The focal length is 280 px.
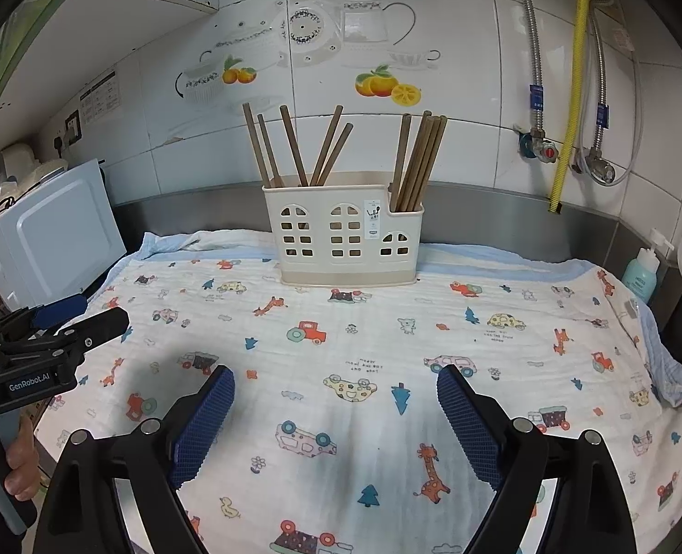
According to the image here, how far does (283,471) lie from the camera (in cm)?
18.5

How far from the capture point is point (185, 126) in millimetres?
426

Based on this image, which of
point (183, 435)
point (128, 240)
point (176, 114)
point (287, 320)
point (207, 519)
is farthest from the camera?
point (128, 240)

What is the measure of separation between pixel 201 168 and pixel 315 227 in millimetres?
315

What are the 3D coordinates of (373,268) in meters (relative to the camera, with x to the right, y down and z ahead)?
(0.043, -0.012, 0.372)

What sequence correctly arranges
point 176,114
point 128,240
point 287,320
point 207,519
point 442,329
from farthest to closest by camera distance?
1. point 128,240
2. point 176,114
3. point 287,320
4. point 442,329
5. point 207,519

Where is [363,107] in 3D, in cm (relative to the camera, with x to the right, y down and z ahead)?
(3.7, -26.6, 38.4)

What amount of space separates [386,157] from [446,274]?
0.208 m

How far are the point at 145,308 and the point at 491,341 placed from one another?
0.487 metres

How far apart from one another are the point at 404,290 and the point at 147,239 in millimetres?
553

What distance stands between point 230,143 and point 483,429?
53.0cm

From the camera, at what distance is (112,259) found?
0.480 meters

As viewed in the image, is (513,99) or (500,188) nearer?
(513,99)

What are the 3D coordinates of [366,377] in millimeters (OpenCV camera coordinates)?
(25, 97, 262)

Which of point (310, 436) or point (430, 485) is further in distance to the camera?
point (310, 436)

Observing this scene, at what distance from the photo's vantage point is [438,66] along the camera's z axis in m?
0.324

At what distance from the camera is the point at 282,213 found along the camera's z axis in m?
0.336

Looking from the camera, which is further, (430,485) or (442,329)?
(442,329)

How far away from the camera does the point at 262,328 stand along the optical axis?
0.327 m

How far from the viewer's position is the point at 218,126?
0.424 m

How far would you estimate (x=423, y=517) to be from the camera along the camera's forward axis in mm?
146

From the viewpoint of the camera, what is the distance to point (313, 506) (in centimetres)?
15.9

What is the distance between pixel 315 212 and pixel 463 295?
0.737 ft
